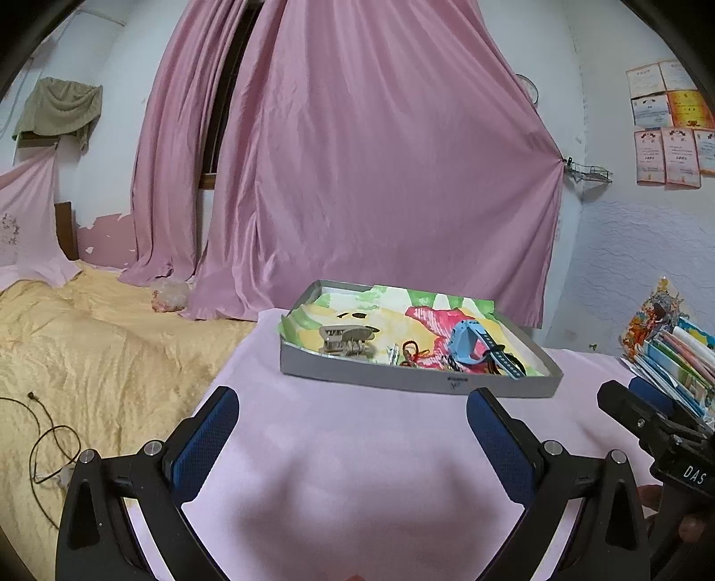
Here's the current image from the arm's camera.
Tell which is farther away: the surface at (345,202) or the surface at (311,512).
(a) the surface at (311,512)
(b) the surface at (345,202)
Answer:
(b)
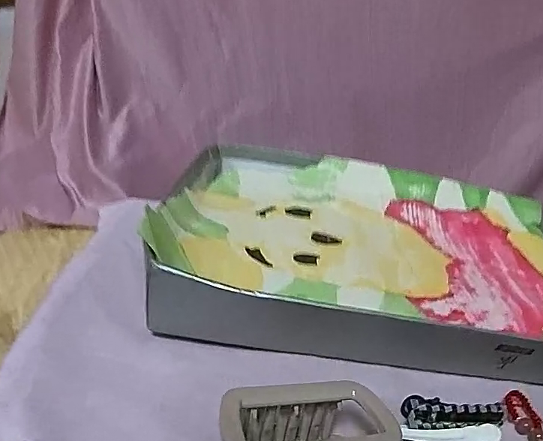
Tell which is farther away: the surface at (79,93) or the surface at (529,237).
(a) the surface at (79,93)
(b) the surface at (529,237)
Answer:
(a)
